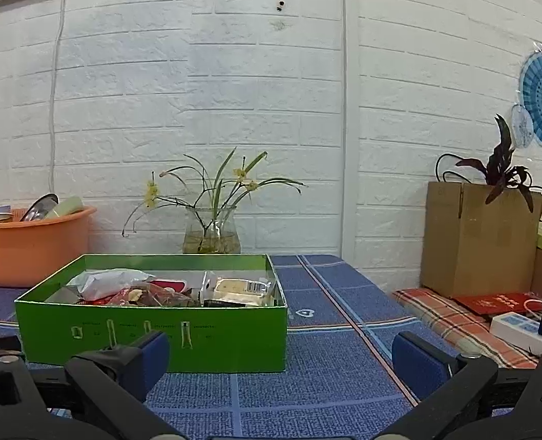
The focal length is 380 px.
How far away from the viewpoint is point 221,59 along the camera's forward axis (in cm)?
77.3

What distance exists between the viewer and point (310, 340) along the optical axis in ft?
1.376

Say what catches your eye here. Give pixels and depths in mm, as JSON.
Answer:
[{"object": "white power strip", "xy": [533, 335], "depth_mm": 490}]

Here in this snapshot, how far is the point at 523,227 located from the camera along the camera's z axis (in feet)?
2.413

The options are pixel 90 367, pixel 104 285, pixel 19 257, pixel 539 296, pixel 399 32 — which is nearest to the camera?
pixel 90 367

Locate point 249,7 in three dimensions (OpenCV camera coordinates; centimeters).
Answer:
(-5.2, -47.4, 76.2)

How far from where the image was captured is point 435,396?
6.8 cm

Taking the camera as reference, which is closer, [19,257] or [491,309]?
[19,257]

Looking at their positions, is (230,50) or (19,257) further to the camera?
(230,50)

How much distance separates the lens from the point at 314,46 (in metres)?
0.791

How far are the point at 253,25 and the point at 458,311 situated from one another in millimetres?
738

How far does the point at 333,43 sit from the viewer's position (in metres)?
0.794

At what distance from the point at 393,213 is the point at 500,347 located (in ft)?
1.381

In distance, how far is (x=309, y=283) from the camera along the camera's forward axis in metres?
0.636

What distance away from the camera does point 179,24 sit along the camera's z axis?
0.750 meters

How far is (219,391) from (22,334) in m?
0.212

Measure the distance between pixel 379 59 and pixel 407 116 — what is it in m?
0.148

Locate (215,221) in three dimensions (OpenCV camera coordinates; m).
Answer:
(-0.102, 0.001, 0.702)
